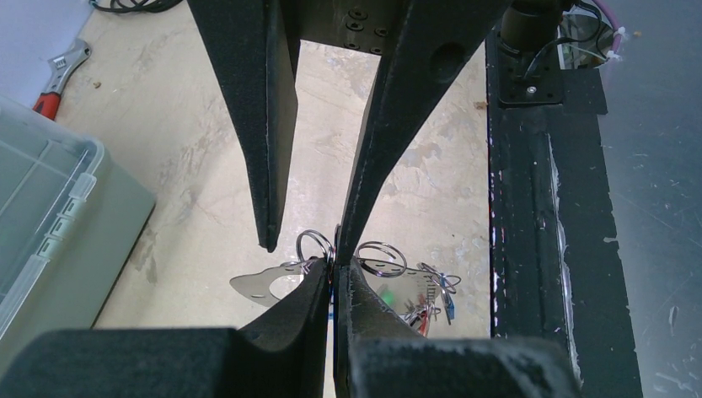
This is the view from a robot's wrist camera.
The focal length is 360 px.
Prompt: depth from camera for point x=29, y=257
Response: 0.318 metres

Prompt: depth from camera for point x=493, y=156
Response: 0.397 metres

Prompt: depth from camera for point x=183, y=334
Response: 0.035 metres

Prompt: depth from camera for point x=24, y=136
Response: 0.309 metres

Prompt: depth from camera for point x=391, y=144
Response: 0.094 metres

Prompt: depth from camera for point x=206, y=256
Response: 0.415 metres

